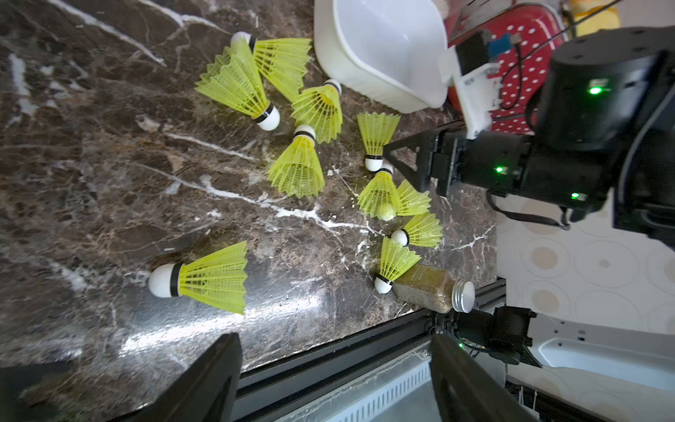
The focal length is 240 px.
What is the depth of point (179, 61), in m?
0.23
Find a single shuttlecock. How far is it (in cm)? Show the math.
Position in the image: (211, 277)
Edge pixels: (152, 272), (246, 278)
Size in the image = sqrt((246 - 152)^2 + (278 - 272)^2) = 94 px
True size: about 7.8 cm
Depth = focal length * true size / size in the image = 240 * 7.8 / 94 = 19.9 cm
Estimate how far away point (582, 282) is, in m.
0.60
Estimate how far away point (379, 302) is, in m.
0.39
